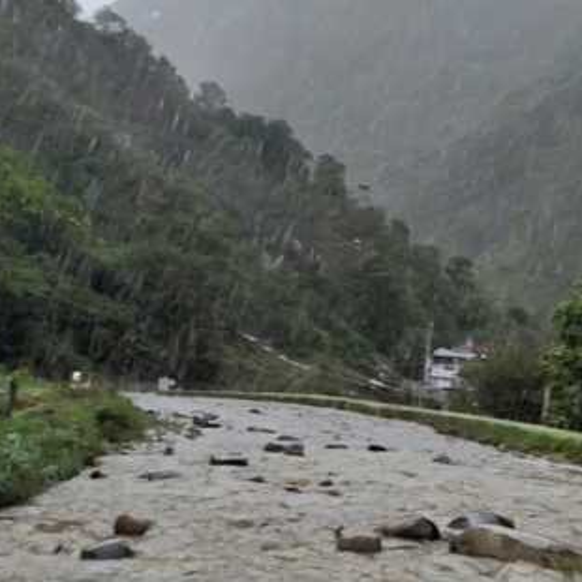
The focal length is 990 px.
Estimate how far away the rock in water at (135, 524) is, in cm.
817.6
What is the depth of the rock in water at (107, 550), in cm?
710.5
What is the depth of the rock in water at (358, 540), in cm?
753.9
